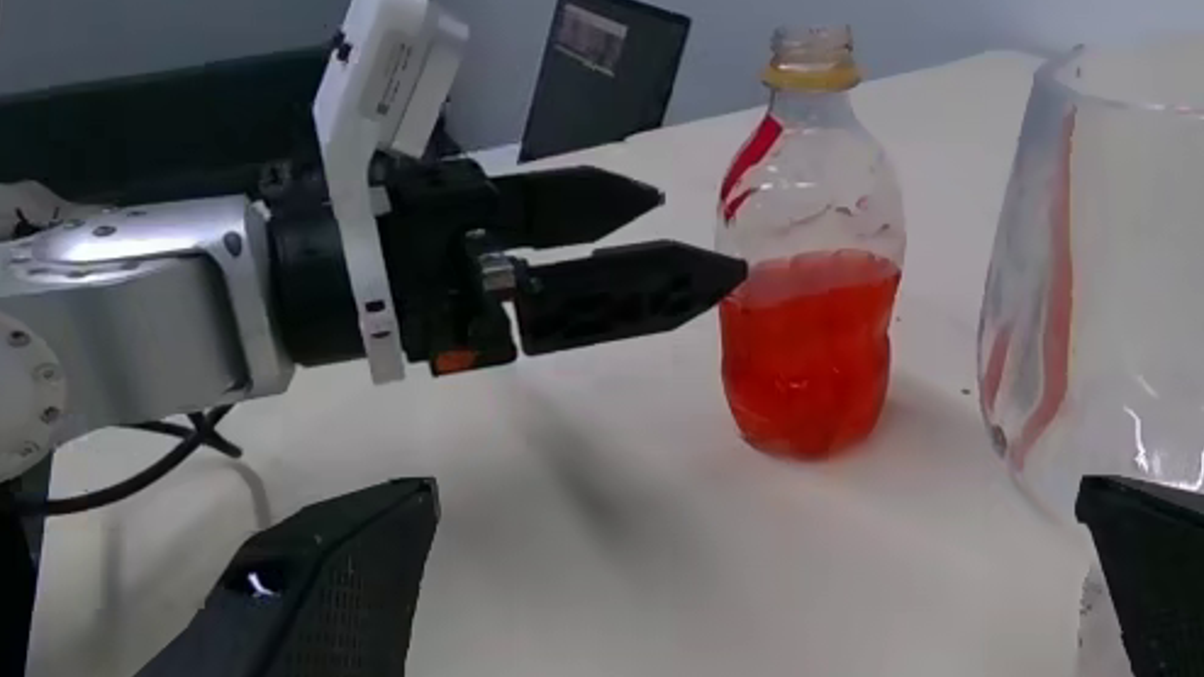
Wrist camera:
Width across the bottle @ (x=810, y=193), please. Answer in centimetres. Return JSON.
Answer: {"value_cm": 6.5}
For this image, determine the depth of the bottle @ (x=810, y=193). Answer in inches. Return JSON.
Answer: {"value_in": 12.4}
